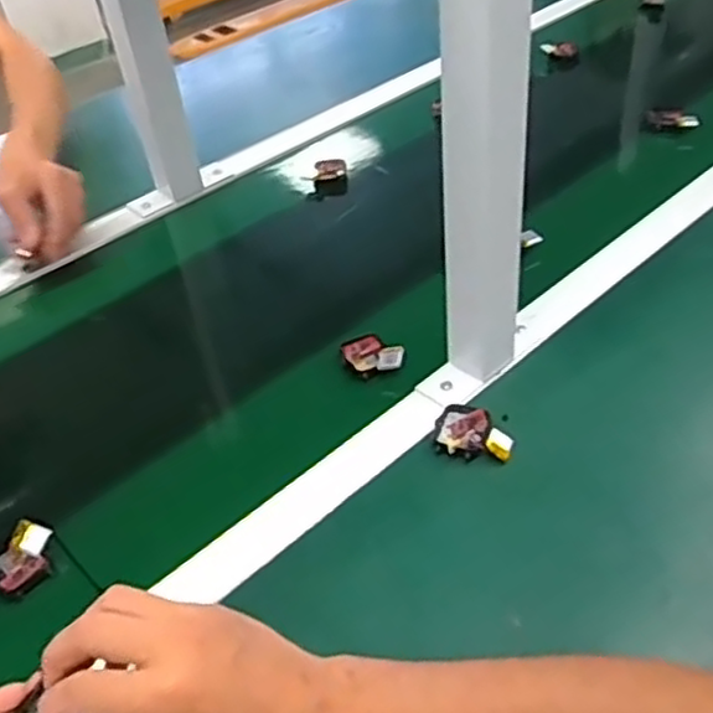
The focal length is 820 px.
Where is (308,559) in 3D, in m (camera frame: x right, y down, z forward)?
(-0.032, 0.135, 0.540)

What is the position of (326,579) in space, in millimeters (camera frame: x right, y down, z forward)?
(-19, 143, 523)

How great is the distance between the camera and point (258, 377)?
3.448 feet

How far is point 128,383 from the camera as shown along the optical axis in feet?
4.063

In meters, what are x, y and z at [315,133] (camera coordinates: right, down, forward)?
(-0.043, -0.234, 0.862)

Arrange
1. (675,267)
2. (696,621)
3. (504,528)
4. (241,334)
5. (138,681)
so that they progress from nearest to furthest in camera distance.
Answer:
(138,681), (696,621), (504,528), (675,267), (241,334)

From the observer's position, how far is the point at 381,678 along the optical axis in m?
0.396

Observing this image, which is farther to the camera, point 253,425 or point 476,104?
point 253,425

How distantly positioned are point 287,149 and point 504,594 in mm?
556

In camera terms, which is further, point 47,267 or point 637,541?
point 47,267

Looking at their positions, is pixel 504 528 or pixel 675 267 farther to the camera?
pixel 675 267

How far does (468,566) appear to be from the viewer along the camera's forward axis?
0.508 metres

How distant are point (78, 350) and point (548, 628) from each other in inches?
35.90

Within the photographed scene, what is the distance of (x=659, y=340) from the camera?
66.9 cm

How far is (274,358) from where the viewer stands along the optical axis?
1034 mm

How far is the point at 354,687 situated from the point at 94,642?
4.84 inches

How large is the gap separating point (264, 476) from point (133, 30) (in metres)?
0.571

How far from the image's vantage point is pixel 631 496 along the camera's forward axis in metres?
0.534

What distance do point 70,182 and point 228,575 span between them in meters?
0.442

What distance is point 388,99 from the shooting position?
0.802 meters

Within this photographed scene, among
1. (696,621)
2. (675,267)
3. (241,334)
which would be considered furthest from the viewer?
(241,334)

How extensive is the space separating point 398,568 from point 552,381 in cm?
19.9

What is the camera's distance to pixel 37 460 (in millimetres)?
1190
